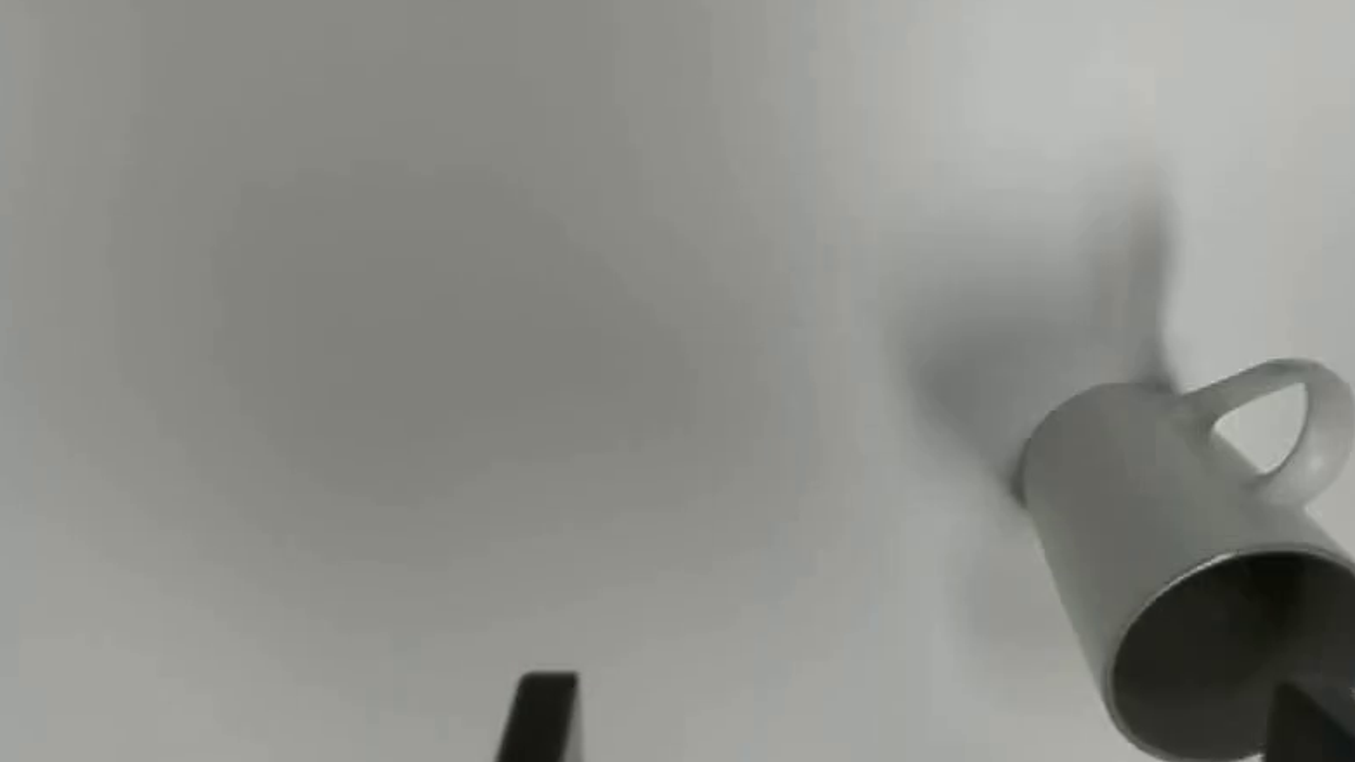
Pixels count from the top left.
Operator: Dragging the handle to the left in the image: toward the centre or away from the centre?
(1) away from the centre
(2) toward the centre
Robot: 2
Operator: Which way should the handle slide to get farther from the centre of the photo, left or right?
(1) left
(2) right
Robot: 2
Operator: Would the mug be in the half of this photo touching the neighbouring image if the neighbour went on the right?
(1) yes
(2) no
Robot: 1
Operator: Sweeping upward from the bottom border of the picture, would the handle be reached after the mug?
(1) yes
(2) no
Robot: 1
